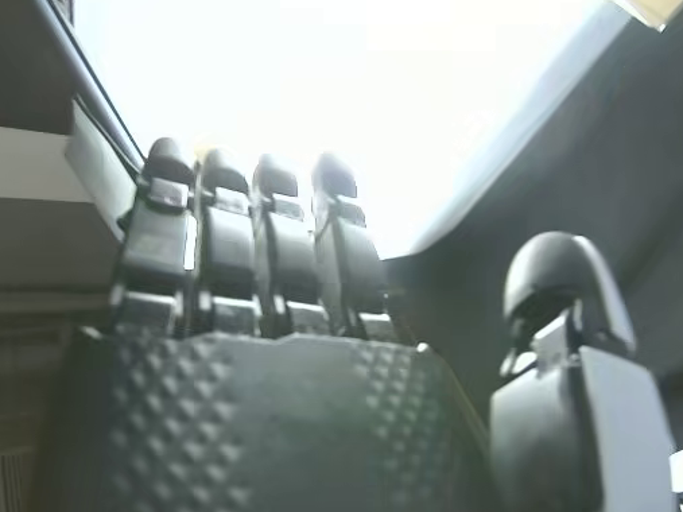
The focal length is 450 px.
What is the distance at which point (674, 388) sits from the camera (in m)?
0.878

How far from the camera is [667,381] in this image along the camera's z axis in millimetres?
890

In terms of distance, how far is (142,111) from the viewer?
1.548ft

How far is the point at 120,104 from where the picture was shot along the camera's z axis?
459mm

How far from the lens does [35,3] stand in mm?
389
